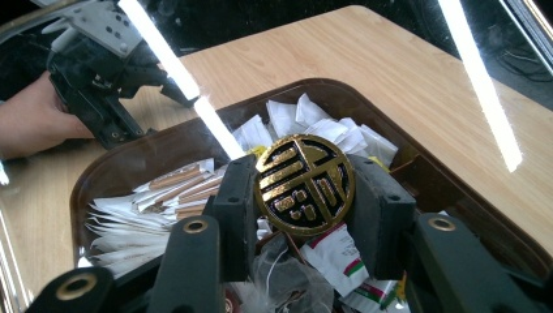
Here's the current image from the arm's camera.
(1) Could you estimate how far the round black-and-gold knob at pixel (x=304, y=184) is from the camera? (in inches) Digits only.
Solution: 3.6
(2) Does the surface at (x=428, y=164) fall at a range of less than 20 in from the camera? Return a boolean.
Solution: True
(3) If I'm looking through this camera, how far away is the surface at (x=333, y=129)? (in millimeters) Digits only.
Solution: 248
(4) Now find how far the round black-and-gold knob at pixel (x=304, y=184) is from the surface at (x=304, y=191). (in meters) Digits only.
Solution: 0.002
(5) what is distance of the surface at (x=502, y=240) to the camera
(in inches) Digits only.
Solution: 7.3
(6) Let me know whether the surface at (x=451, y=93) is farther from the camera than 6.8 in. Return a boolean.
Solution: True
